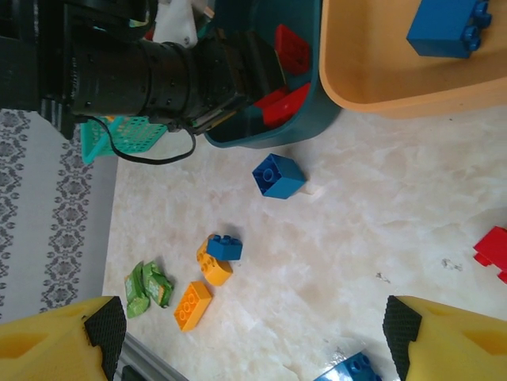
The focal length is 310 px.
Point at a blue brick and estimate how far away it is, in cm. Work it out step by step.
Pixel: (226, 249)
Opposite edges: (207, 247), (242, 247)
Span in pixels = 242 - 207 = 35 px
Real span ≈ 4.3 cm
Depth = focal length × real span / span in pixels = 310 × 4.3 / 35 = 38.1 cm
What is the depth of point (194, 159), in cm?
48.8
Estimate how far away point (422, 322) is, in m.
0.074
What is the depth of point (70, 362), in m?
0.067
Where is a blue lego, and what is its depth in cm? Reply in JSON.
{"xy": [446, 28], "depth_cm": 21.7}
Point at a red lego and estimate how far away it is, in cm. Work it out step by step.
Pixel: (293, 49)
Opposite edges: (292, 32), (292, 74)
Span in pixels = 74 - 32 = 42 px
Real span ≈ 4.3 cm
Depth = focal length × real span / span in pixels = 310 × 4.3 / 42 = 31.7 cm
